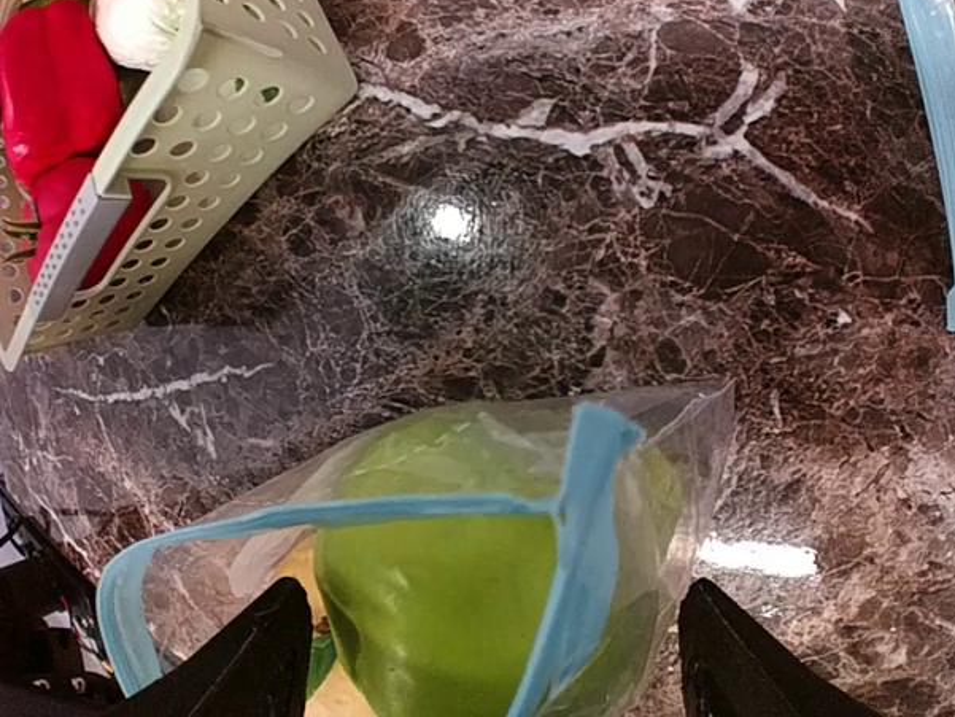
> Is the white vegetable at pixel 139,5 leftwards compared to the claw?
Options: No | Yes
Yes
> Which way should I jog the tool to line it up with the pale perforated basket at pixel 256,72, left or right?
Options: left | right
left
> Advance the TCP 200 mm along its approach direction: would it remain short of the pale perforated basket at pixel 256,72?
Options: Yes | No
No
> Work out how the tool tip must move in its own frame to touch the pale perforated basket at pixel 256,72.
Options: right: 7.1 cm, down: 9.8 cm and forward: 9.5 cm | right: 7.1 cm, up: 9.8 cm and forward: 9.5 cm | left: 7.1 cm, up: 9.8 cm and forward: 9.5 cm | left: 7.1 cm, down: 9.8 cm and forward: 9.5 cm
left: 7.1 cm, up: 9.8 cm and forward: 9.5 cm
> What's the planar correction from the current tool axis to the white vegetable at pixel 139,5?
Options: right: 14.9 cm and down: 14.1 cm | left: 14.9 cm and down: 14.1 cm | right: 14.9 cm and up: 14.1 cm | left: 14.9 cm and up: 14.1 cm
left: 14.9 cm and up: 14.1 cm
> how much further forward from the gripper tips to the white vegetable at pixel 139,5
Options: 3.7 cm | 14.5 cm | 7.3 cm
14.5 cm
